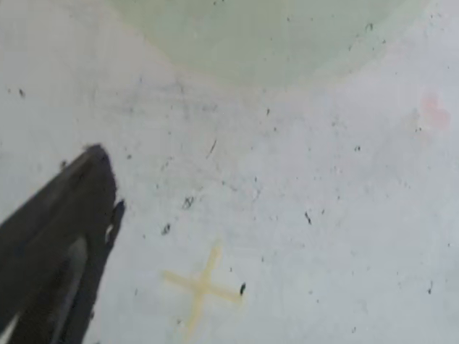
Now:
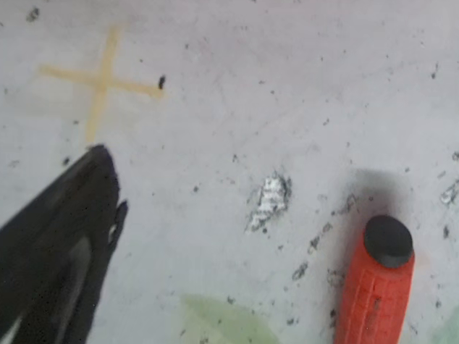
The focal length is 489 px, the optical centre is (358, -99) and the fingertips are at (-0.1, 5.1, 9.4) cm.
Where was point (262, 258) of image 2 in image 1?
out of view
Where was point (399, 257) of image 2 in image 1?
out of view
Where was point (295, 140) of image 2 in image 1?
out of view
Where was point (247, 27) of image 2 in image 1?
[304, 245]
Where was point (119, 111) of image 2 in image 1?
[210, 313]
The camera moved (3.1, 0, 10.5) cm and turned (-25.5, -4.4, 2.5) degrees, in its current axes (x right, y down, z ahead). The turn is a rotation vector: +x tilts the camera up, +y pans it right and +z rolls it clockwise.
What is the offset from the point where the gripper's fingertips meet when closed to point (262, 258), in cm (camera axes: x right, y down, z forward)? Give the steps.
Match in image 1: out of view, so can't triangulate
Estimated depth ≈ 14.9 cm
Right of the camera ≈ -2.9 cm
Down from the camera ≈ 10.2 cm
Offset = (right, down, depth) - fingertips = (-2.9, 10.2, 14.9) - (-0.1, 5.1, 9.4) = (-2.8, 5.1, 5.5) cm
Would the fingertips close on that exact spot? no
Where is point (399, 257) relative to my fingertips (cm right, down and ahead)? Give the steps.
Match in image 1: out of view, so can't triangulate
Estimated depth ≈ 13.7 cm
Right of the camera ≈ 1.2 cm
Down from the camera ≈ 9.4 cm
Offset = (right, down, depth) - fingertips = (1.2, 9.4, 13.7) - (-0.1, 5.1, 9.4) = (1.3, 4.3, 4.3) cm
Would the fingertips close on that exact spot? no
